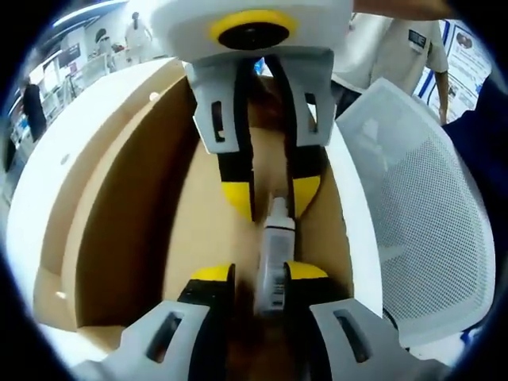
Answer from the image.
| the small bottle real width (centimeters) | 2.6 |
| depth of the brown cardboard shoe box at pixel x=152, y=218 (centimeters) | 14.1 |
